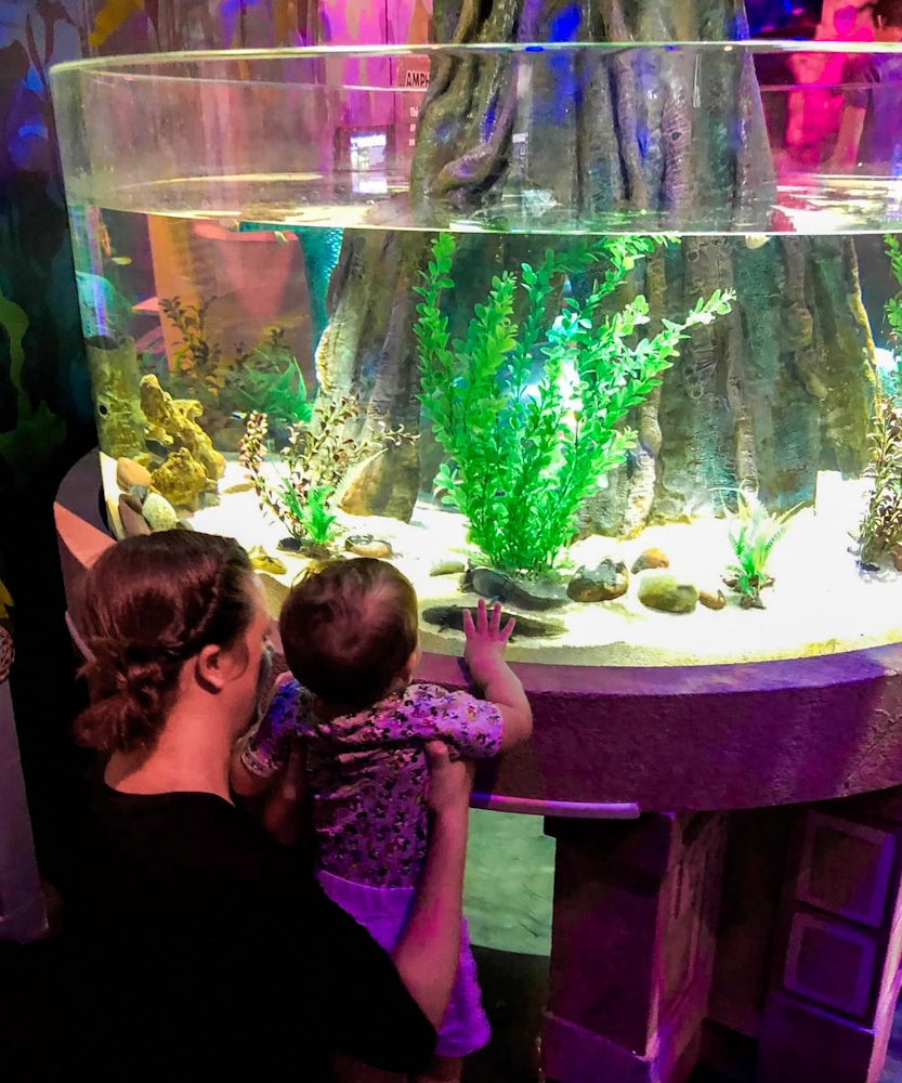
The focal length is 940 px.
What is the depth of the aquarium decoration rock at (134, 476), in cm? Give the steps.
Edge pixels: (116, 475), (151, 475)
Actual size ≈ 9.7 cm
Size in pixels = 151 - 116 = 35 px
Depth = focal length * actual size / size in pixels = 940 * 9.7 / 35 = 260.5 cm
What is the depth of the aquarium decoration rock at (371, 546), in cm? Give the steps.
Edge pixels: (344, 544), (392, 548)
Actual size ≈ 12.2 cm
Size in pixels = sqrt((392 - 344)^2 + (548 - 544)^2) = 48 px
Depth = focal length * actual size / size in pixels = 940 * 12.2 / 48 = 238.9 cm
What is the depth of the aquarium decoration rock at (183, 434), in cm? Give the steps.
Edge pixels: (144, 375), (216, 481)
Actual size ≈ 37.1 cm
Size in pixels = sqrt((216 - 144)^2 + (481 - 375)^2) = 128 px
Depth = focal length * actual size / size in pixels = 940 * 37.1 / 128 = 272.5 cm
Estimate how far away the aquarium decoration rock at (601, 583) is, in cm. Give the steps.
Edge pixels: (567, 594), (628, 572)
Actual size ≈ 14.8 cm
Size in pixels = sqrt((628 - 567)^2 + (594 - 572)^2) = 65 px
Depth = focal length * actual size / size in pixels = 940 * 14.8 / 65 = 214.0 cm
